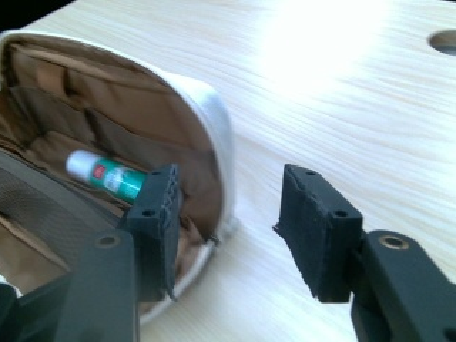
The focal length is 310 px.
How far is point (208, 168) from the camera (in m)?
0.173
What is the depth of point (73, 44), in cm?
19.0
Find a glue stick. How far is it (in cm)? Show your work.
Pixel: (93, 168)
Edge pixels: (97, 187), (110, 160)
Apparent size = sqrt((110 - 97)^2 + (187 - 160)^2) = 30 px
Physical size: about 2.3 cm
Depth = focal length * physical size / apparent size = 310 * 2.3 / 30 = 23.8 cm
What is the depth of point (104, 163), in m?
0.240
